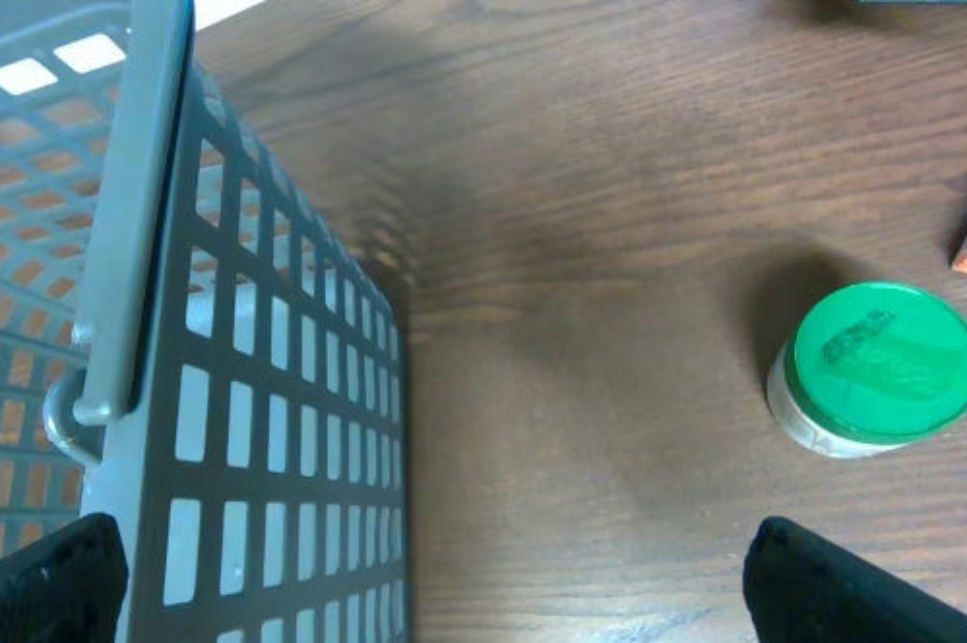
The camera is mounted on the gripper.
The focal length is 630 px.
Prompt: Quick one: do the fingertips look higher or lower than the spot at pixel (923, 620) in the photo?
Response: In the photo, the fingertips appear higher than the spot at pixel (923, 620).

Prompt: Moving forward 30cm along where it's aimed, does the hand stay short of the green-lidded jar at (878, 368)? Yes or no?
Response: No

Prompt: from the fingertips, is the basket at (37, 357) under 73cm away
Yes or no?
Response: Yes

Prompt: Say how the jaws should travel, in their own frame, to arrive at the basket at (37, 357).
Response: In the gripper's own frame, the offset from the fingertips to the basket at (37, 357) is 26.0cm left, 12.4cm down and 28.6cm forward.

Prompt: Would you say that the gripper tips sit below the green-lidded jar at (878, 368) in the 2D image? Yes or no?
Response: Yes.

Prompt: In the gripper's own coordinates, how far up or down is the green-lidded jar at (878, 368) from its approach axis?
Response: The TCP, moving up or down in the end effector's frame to center on the green-lidded jar at (878, 368), needs to go 5.3cm down.

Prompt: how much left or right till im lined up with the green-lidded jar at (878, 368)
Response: I need to move sideways to line up with the green-lidded jar at (878, 368), and the move is 17.8cm right.

